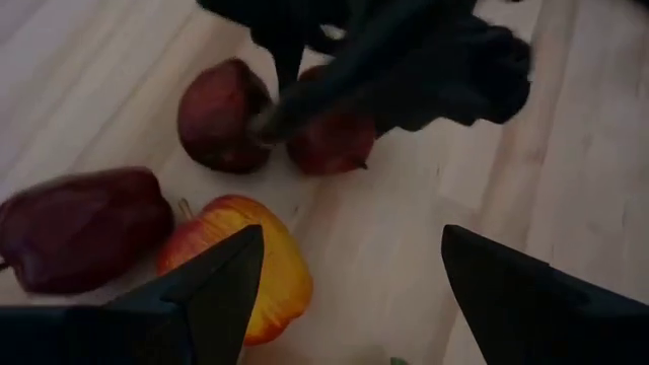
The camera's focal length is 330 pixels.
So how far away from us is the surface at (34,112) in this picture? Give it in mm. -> Approx. 233 mm
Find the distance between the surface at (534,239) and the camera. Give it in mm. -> Approx. 289 mm
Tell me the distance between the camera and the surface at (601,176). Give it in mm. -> Approx. 323 mm
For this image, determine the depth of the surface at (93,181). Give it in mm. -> Approx. 183 mm
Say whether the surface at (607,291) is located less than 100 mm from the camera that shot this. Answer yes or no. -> Yes
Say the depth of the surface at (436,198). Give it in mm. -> Approx. 280 mm
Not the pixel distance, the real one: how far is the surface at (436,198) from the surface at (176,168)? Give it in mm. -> Approx. 209 mm
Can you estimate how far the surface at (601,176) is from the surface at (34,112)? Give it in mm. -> Approx. 493 mm
